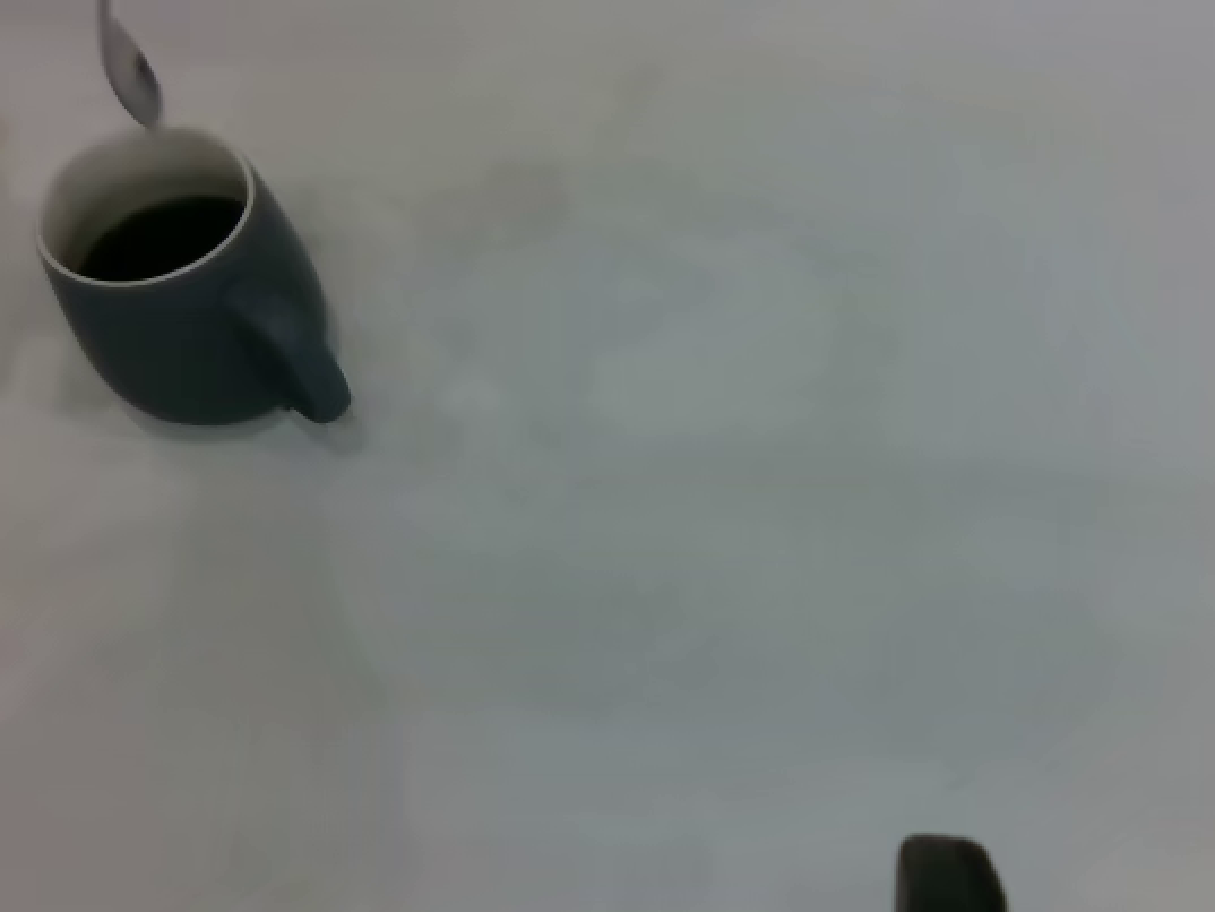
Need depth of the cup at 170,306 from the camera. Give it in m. 0.524 m
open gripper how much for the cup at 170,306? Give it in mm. 96 mm
